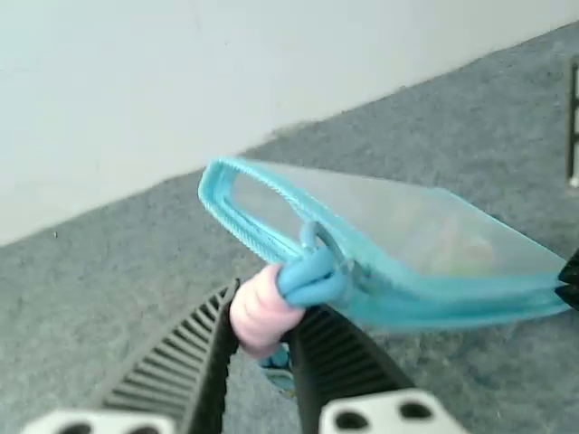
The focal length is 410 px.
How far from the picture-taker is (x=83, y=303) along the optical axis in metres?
0.365

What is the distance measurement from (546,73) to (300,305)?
0.389 m

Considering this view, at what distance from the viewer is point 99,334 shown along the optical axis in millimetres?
332

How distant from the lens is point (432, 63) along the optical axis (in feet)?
1.532

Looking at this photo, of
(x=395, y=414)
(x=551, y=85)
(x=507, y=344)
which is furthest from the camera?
(x=551, y=85)

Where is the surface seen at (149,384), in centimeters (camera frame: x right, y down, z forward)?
(-2.8, 3.4, 8.3)

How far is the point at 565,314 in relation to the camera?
9.10 inches

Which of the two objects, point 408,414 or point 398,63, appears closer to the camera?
point 408,414

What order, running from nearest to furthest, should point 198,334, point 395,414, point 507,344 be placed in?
1. point 395,414
2. point 198,334
3. point 507,344

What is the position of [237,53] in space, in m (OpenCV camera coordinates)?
(-0.052, -0.171, 0.422)

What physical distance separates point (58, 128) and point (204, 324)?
40.1cm

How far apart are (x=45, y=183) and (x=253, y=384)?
1.149 ft

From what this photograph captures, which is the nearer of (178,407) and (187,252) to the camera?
(178,407)

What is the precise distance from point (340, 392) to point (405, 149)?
31.8 cm

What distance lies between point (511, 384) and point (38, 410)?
31.8 cm

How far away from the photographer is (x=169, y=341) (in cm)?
9.8

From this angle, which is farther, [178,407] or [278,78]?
[278,78]

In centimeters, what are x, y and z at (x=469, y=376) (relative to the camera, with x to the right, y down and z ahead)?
(10.0, 8.7, 22.5)

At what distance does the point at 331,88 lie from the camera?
1.523 feet

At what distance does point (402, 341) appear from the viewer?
0.818 feet

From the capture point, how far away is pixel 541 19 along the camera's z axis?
449 mm

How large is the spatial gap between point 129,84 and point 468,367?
0.385 metres

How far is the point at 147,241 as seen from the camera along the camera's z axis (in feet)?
1.311
